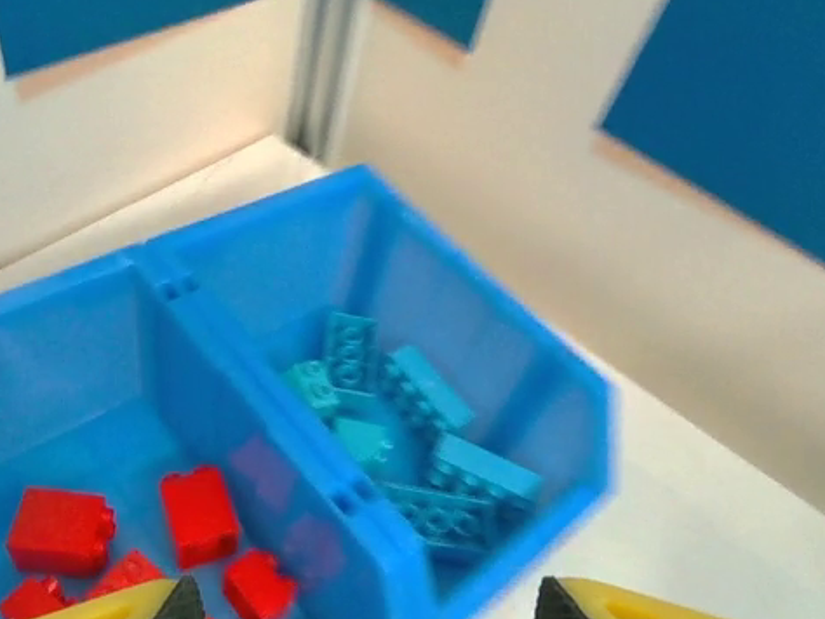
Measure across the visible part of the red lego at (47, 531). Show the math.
Real size ≈ 4.5 cm
Edges: (13, 527), (110, 539)
Size in the image = sqrt((110 - 13)^2 + (539 - 527)^2) = 98 px
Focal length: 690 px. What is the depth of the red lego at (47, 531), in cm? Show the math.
Depth = focal length * real size / size in the image = 690 * 4.5 / 98 = 31.7 cm
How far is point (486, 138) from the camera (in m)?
0.540
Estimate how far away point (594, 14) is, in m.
0.443
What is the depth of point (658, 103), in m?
0.446
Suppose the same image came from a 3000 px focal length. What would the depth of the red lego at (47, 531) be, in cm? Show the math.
Depth = focal length * real size / size in the image = 3000 * 4.5 / 98 = 137.8 cm
